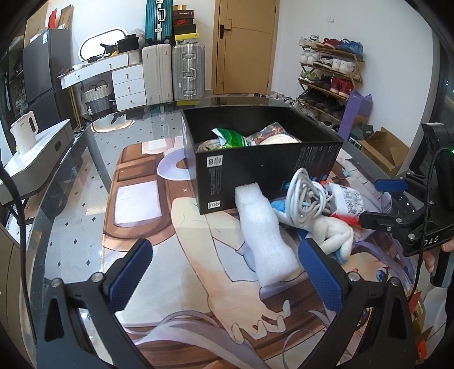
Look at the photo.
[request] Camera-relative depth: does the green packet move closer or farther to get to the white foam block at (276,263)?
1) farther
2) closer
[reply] 2) closer
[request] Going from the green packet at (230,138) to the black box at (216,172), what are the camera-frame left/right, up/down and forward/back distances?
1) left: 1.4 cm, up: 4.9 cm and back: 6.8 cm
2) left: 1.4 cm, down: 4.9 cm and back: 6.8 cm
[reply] 2) left: 1.4 cm, down: 4.9 cm and back: 6.8 cm
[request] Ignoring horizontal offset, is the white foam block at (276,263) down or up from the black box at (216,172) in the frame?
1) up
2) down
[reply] 2) down
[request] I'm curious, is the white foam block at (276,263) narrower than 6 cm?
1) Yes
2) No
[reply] 1) Yes
